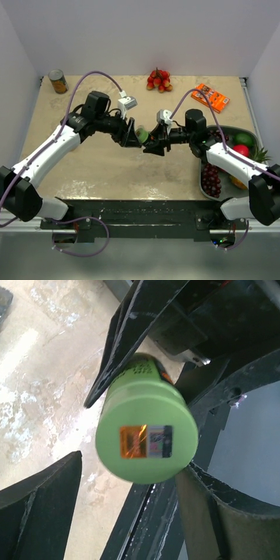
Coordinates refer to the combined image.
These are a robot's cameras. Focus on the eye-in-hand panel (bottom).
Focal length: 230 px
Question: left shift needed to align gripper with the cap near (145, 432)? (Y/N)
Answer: N

